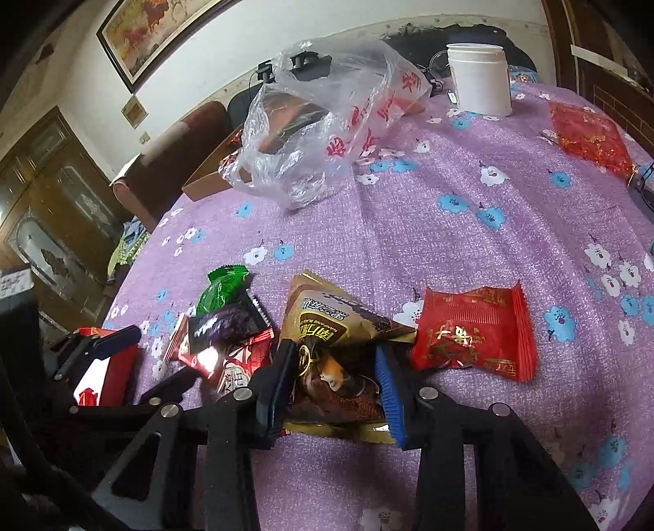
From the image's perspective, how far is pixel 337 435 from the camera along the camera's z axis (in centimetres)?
10.0

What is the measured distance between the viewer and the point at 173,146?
108.2cm

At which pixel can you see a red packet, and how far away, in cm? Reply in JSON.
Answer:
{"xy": [474, 331], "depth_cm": 9.5}

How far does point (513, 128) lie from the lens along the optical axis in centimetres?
19.5

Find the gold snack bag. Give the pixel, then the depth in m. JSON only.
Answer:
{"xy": [327, 315], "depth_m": 0.111}

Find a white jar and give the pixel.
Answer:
(478, 78)

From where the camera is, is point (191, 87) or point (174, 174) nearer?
point (174, 174)

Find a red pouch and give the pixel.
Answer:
[589, 135]

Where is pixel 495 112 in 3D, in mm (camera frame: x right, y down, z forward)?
(210, -218, 220)

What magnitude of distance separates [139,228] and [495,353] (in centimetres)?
231.0

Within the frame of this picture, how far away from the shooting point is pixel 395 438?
66mm

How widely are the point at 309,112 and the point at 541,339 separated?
0.317 metres

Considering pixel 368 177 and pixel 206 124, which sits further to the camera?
pixel 206 124

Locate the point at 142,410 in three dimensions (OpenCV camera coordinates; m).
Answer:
(-0.109, 0.074, 0.099)

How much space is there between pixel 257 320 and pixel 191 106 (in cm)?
216.8

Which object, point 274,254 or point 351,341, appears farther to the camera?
point 274,254

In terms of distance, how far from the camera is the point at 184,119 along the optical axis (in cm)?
116.0

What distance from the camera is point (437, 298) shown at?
0.384 ft

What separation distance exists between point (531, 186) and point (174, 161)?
157.1 centimetres

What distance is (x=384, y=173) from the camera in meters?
0.220

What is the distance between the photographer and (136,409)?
0.099m
